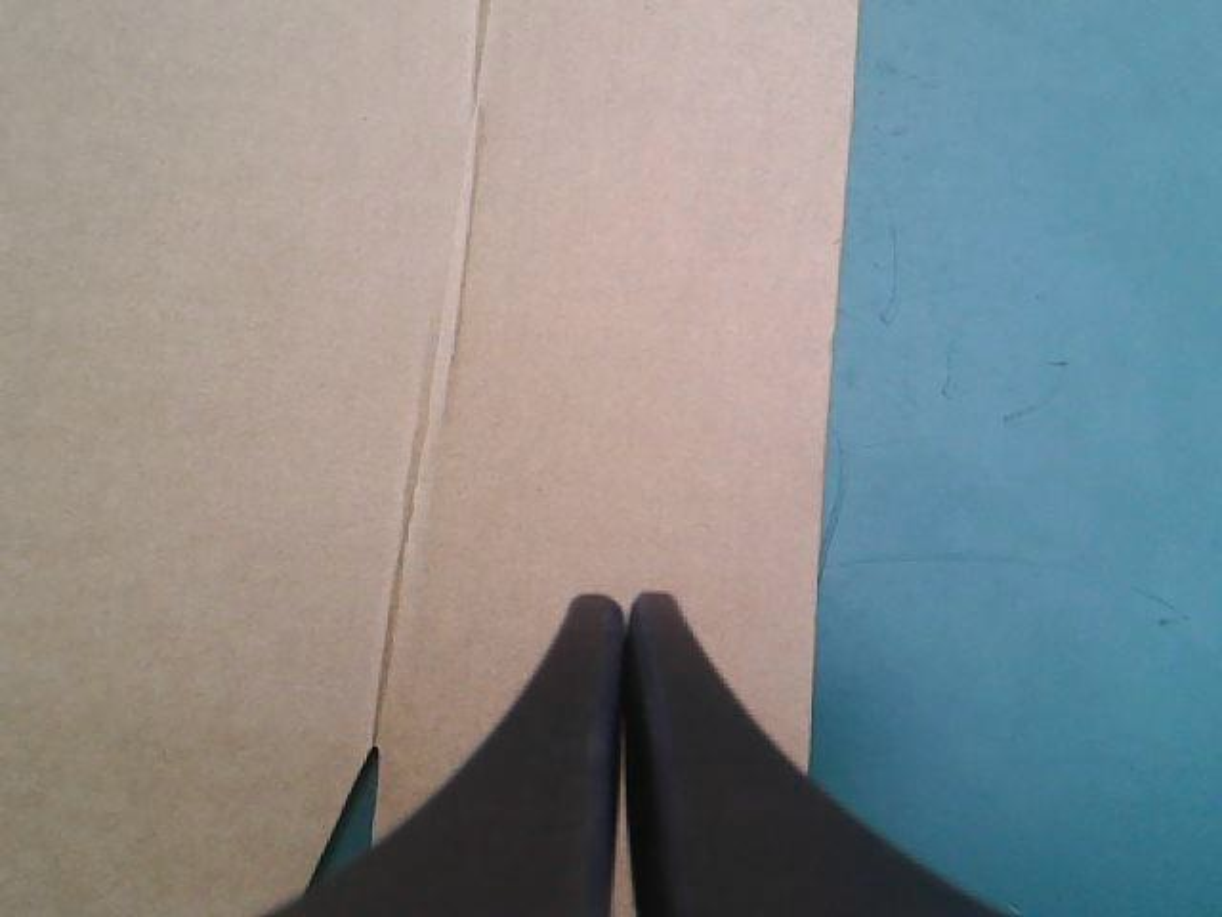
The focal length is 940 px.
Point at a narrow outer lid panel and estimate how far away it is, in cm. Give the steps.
Pixel: (650, 344)
Opposite edges: (432, 403), (824, 430)
Size in the image = √((824 - 432)² + (430 - 403)²) = 393 px
Actual size ≈ 9.8 cm
Depth = focal length · actual size / size in the image = 940 · 9.8 / 393 = 23.4 cm
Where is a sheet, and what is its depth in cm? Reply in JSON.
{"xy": [1032, 383], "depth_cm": 22.9}
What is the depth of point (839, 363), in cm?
23.3
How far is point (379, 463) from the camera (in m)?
0.235
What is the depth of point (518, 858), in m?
0.065
